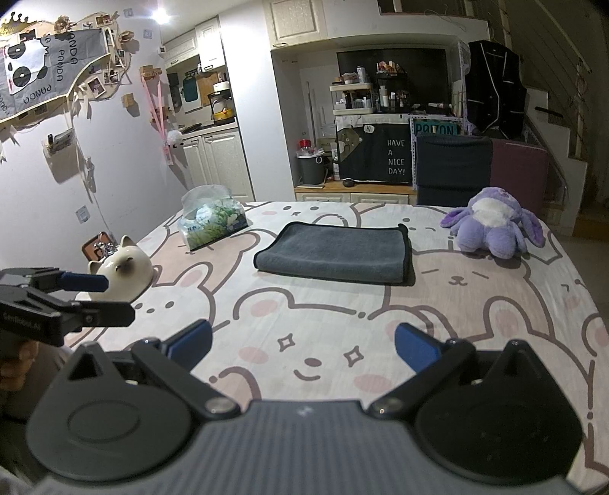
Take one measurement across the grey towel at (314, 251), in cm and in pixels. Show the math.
Real size ≈ 30.4 cm
Opposite edges: (261, 250), (409, 254)
Size in pixels = √((409 − 261)² + (254 − 250)²) = 148 px
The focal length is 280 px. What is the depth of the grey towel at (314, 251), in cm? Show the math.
Depth = focal length × real size ÷ size in pixels = 280 × 30.4 ÷ 148 = 57.5 cm
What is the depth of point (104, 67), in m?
0.756
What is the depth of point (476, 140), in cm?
105.0
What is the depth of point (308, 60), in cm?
216.8
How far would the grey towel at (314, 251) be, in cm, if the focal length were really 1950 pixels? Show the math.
Depth = focal length × real size ÷ size in pixels = 1950 × 30.4 ÷ 148 = 400.5 cm
